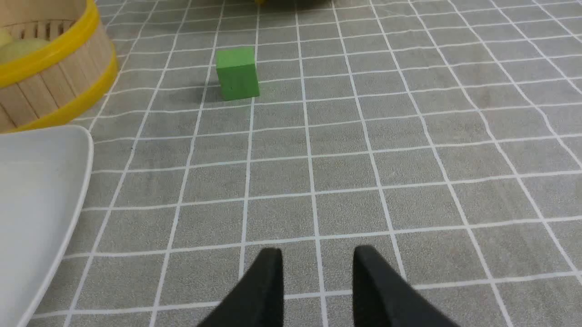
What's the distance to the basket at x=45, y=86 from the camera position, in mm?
Close to 359 mm.

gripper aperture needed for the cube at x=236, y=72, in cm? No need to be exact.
Close to 4 cm.

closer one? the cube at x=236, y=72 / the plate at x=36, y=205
Looks like the plate.

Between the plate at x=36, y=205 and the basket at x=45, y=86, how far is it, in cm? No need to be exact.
Best guess: 12 cm.

